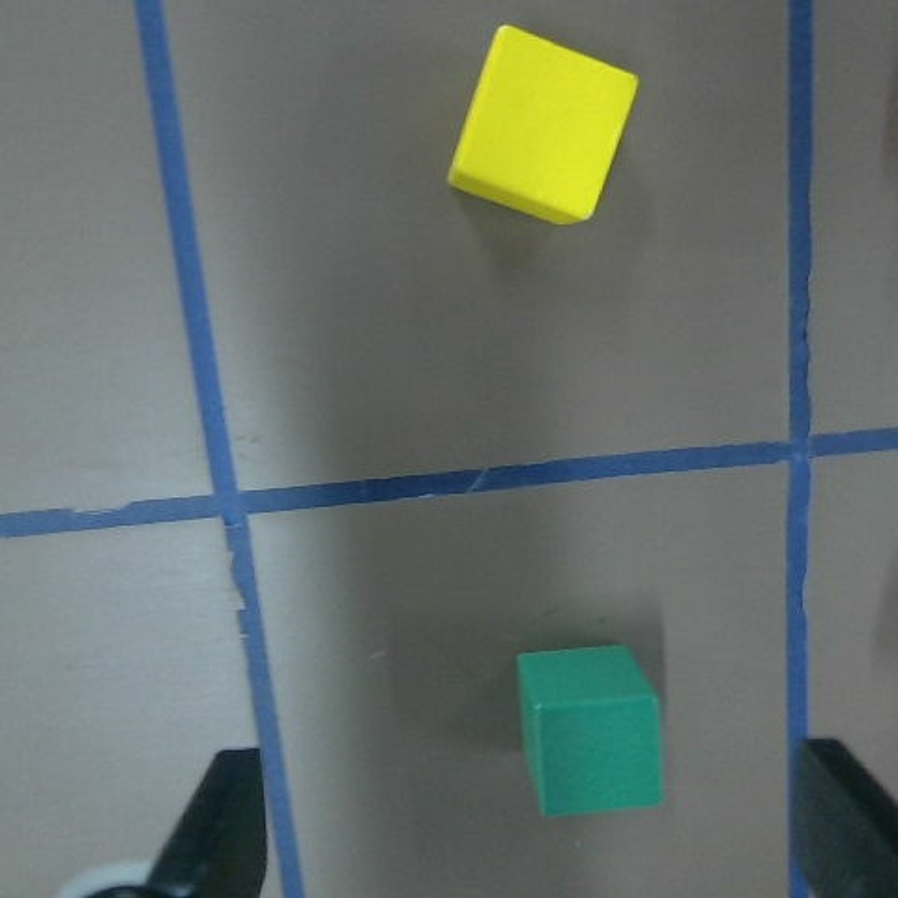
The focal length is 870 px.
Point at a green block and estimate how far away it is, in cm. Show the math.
Location: (588, 702)
Opposite edges: (583, 647), (600, 811)
Size in the image = √((600 − 583)² + (811 − 647)²) = 165 px
True size ≈ 6.6 cm
Depth = focal length × true size ÷ size in the image = 870 × 6.6 ÷ 165 = 34.8 cm
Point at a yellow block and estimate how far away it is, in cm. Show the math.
Location: (547, 116)
Opposite edges: (472, 102), (613, 153)
Size in the image = √((613 − 472)² + (153 − 102)²) = 150 px
True size ≈ 5.0 cm
Depth = focal length × true size ÷ size in the image = 870 × 5.0 ÷ 150 = 29.0 cm
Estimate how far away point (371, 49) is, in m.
0.33
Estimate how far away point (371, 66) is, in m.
0.33
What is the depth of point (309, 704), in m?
0.38
